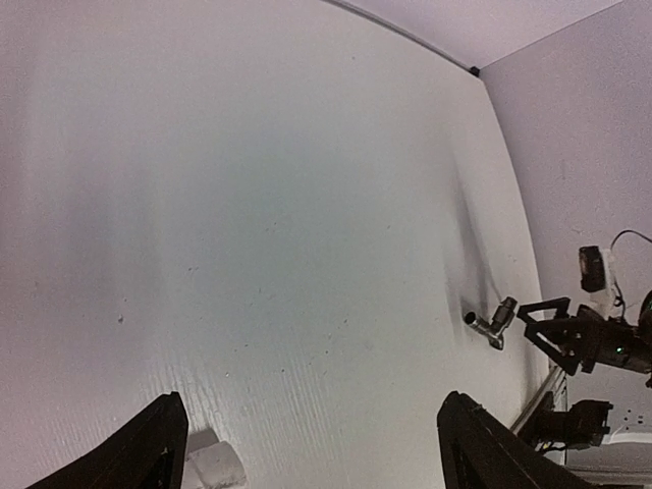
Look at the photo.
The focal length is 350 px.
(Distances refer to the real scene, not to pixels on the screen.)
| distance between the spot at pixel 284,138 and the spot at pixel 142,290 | 189 mm. |
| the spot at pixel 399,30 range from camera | 542 mm. |
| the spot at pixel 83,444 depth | 164 mm. |
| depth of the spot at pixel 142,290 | 216 mm. |
